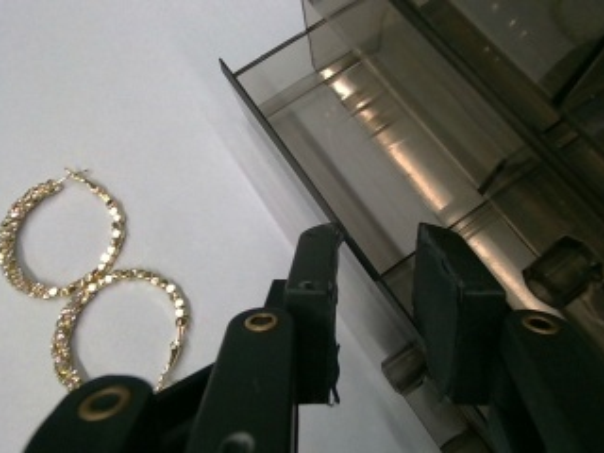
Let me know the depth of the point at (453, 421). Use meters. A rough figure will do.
about 0.10 m
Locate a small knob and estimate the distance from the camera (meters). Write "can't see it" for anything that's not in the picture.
(402, 363), 0.10 m
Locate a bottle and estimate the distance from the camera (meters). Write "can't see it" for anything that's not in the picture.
can't see it
